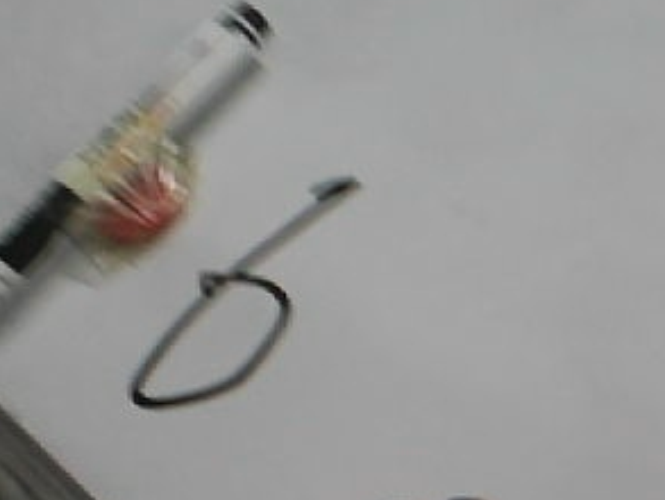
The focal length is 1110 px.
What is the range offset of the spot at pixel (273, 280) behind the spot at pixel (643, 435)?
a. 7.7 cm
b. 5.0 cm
b
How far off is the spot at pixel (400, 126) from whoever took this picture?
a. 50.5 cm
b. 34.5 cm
b
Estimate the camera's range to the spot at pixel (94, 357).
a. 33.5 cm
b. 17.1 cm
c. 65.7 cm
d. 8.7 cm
a
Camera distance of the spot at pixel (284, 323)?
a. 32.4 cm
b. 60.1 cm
a
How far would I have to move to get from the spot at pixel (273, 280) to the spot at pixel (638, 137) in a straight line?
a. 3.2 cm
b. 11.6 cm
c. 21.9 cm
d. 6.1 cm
b
